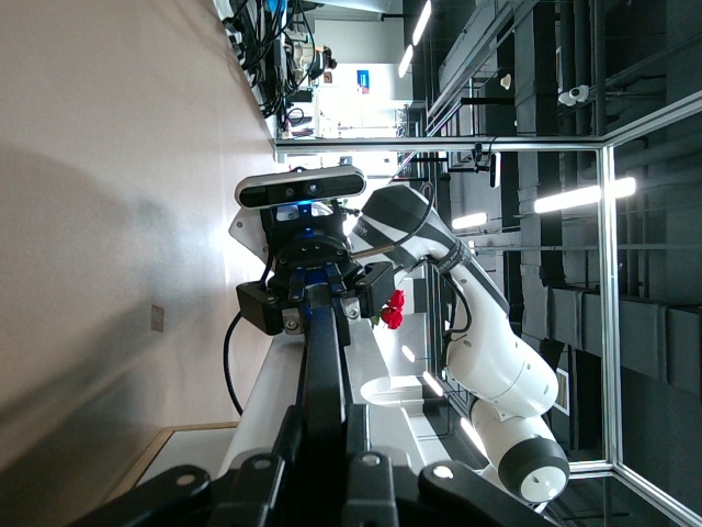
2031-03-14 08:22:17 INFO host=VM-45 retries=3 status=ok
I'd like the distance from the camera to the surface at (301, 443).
6 inches

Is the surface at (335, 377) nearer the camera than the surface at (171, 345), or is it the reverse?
the surface at (335, 377)

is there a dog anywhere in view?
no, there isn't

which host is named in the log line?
VM-45

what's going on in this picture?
a sideways view past a black gripper shows a white robot arm with a camera mounted near its end, in a room with metal framing, bright lights and a tangle of cables.

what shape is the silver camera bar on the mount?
it's a long bar with rounded ends.

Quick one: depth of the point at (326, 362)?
7 inches

